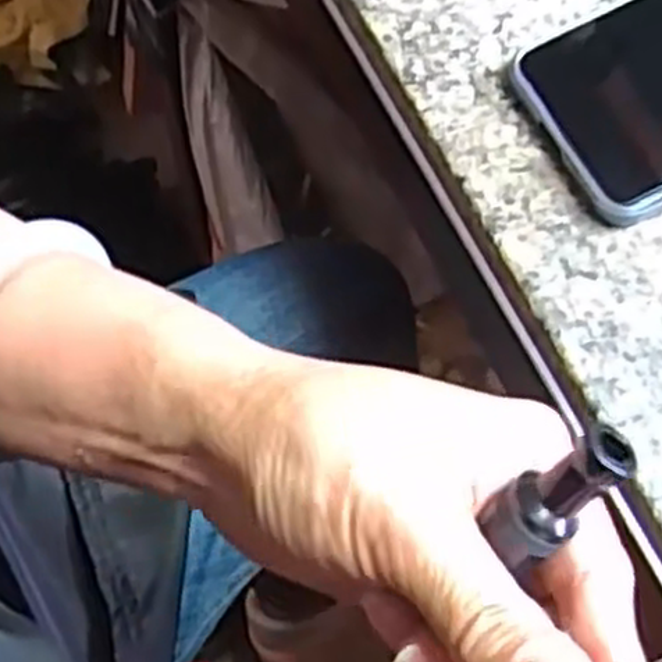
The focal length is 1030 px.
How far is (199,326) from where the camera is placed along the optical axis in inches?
10.13

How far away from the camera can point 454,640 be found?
214 mm

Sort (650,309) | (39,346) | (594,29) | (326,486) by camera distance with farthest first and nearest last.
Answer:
(594,29)
(650,309)
(39,346)
(326,486)

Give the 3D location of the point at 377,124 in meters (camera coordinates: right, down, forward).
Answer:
(0.040, -0.172, 0.868)

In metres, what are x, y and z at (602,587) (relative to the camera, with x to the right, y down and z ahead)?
(0.061, 0.057, 0.223)

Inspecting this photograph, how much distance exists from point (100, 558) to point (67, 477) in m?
0.037

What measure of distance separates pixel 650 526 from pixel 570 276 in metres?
0.084

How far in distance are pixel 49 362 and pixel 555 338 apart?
0.152m

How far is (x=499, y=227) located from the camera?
33.4 cm

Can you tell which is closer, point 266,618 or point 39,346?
point 39,346

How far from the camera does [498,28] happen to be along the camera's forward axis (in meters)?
0.373

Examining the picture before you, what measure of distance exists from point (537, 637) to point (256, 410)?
0.261 feet

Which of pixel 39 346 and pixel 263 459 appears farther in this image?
pixel 39 346

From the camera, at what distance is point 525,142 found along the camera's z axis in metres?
0.350

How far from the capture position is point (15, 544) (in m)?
0.421

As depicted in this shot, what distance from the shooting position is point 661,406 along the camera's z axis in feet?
1.002

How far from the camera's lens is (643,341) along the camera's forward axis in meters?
0.315

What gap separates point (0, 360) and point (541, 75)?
202 mm

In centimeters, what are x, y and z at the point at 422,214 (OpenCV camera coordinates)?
(8.2, -10.4, 92.4)

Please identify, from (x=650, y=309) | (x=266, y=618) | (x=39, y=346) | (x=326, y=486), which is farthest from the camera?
(x=266, y=618)

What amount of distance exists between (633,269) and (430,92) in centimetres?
9.5

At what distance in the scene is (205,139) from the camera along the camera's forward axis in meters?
0.864

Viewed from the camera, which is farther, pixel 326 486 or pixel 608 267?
pixel 608 267
